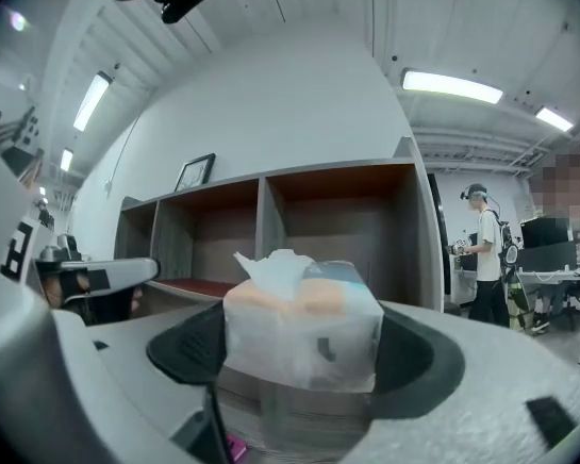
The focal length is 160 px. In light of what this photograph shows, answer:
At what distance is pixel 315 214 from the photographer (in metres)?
0.40

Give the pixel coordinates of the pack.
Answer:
(303, 326)

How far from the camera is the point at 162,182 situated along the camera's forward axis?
0.67 meters

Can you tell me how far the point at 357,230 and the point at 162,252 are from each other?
0.51 metres

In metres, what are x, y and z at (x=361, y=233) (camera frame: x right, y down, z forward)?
(0.169, 0.005, 0.360)

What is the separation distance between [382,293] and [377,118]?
508mm

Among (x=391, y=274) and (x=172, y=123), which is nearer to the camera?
(x=391, y=274)

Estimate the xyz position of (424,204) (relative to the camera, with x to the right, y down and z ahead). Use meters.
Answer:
(0.225, -0.044, 0.219)

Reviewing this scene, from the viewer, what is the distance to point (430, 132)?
72.94 inches

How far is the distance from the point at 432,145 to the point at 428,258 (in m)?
3.71

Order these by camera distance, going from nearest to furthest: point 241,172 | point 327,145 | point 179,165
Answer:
1. point 327,145
2. point 241,172
3. point 179,165

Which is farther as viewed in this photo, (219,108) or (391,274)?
(219,108)

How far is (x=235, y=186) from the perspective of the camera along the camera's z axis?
331 mm

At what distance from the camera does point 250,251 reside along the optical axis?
436 millimetres

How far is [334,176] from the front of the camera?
0.933ft

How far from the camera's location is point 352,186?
1.048 feet

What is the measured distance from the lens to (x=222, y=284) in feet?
1.32

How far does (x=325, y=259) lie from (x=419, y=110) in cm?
287.4
